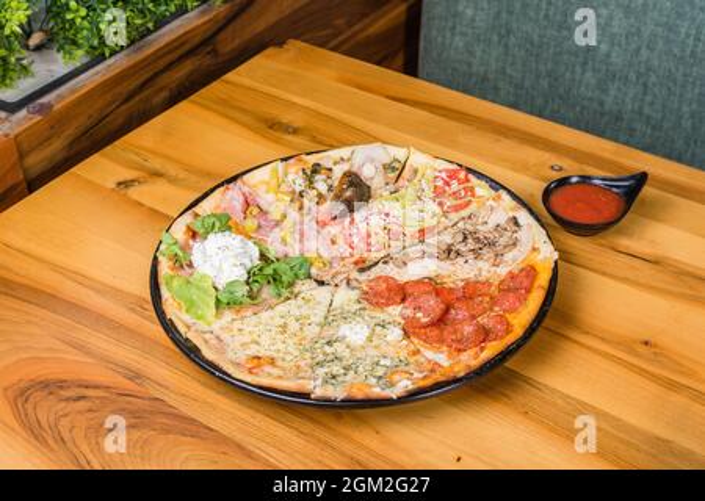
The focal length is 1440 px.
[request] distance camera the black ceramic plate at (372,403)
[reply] 116cm
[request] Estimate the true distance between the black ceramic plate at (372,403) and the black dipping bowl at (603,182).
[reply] 38cm
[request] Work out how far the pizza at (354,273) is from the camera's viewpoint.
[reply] 131cm
